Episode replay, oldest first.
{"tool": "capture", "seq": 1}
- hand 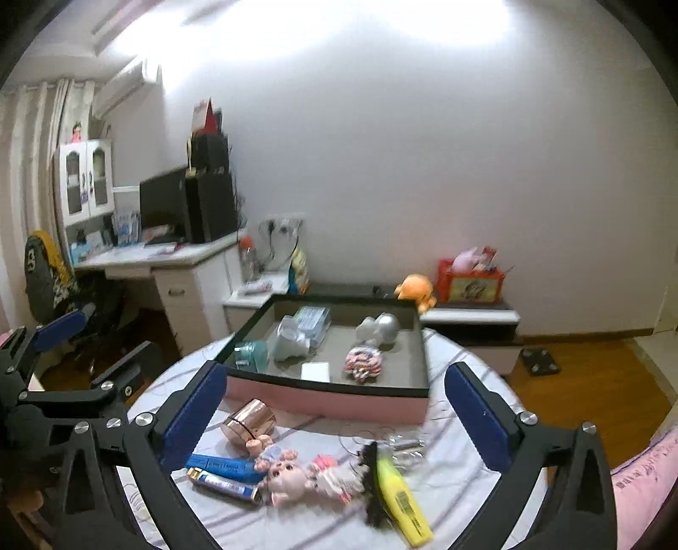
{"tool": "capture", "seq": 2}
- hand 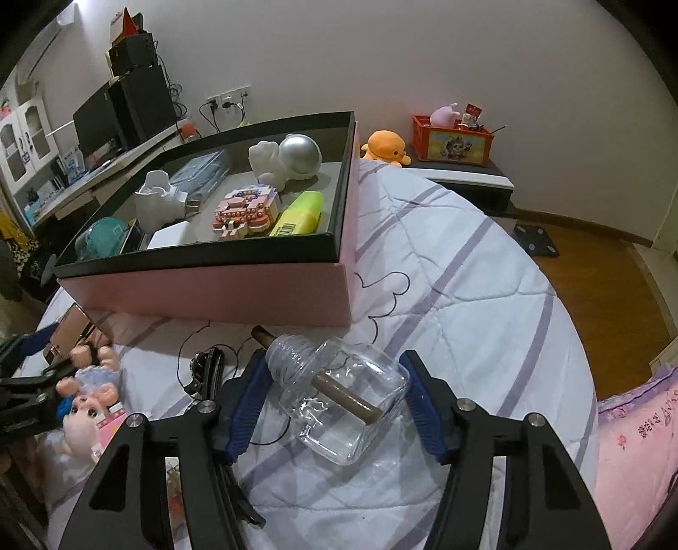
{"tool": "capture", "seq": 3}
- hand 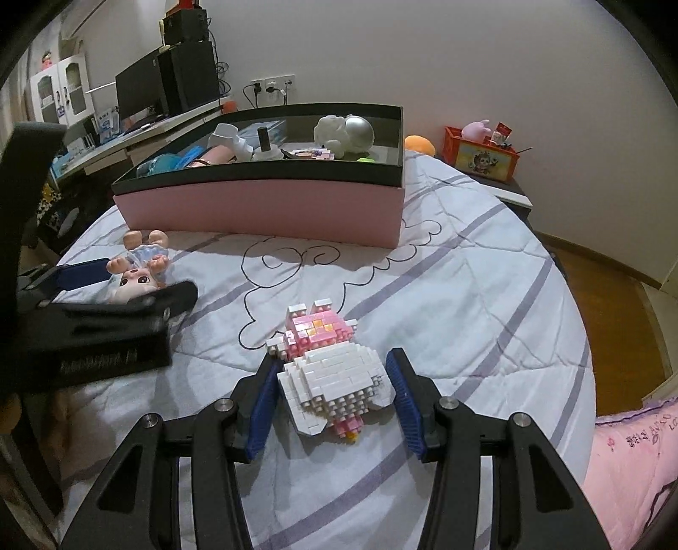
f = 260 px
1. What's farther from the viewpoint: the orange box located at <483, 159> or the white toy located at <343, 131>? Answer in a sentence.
My answer is the orange box.
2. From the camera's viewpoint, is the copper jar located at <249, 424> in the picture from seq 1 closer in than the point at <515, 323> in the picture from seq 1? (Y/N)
Y.
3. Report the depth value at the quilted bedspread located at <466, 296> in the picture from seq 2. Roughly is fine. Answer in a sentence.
I'd say 135 mm.
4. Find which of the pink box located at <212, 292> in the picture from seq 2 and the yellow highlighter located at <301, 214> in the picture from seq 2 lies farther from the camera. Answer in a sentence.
It would be the yellow highlighter.
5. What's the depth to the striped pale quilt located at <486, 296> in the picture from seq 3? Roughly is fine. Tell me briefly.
136 mm, roughly.
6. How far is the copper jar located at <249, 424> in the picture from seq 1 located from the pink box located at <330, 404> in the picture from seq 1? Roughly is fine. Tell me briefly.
About 97 mm, straight-line.
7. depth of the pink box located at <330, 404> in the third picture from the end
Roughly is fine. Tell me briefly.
Approximately 284 mm.
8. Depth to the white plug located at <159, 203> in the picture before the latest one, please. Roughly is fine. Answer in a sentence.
The depth is 195 mm.
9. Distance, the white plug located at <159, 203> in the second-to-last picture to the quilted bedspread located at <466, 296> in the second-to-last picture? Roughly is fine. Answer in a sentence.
I get 260 mm.
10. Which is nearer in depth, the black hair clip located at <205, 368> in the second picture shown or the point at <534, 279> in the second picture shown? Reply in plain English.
The black hair clip located at <205, 368> in the second picture shown.
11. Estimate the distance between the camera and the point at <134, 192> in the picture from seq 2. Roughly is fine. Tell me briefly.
Estimated at 241 mm.
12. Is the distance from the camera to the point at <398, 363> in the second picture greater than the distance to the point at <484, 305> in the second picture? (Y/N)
N.
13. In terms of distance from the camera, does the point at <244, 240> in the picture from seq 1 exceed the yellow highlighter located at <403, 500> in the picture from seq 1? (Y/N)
Y.
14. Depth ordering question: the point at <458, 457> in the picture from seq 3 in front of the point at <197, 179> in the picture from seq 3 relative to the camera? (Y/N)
Y.
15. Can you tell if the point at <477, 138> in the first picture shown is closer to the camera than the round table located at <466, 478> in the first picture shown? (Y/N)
N.
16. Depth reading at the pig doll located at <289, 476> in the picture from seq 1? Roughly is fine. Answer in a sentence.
Its depth is about 192 mm.
